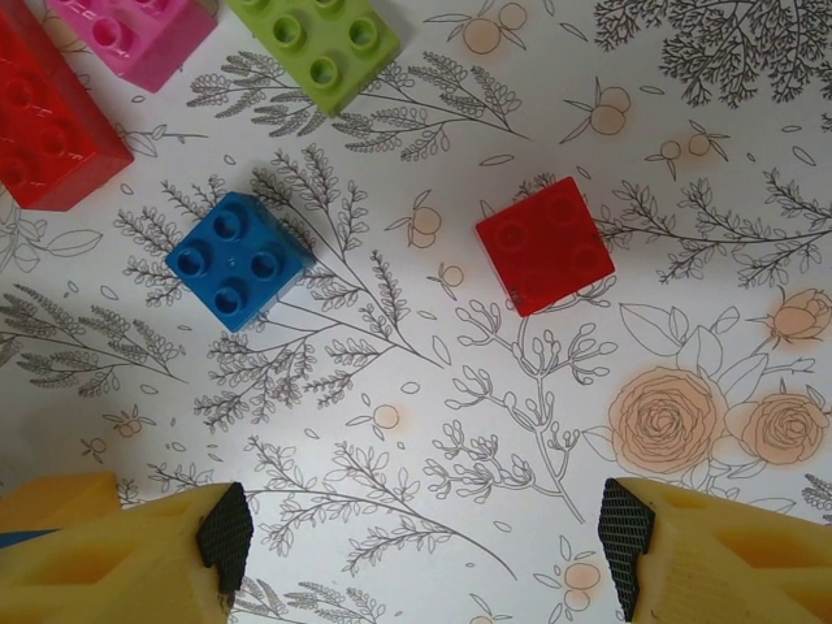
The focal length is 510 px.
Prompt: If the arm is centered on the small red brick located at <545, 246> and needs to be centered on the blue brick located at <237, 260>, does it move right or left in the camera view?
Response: left

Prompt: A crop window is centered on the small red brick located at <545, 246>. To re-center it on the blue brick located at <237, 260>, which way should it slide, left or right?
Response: left

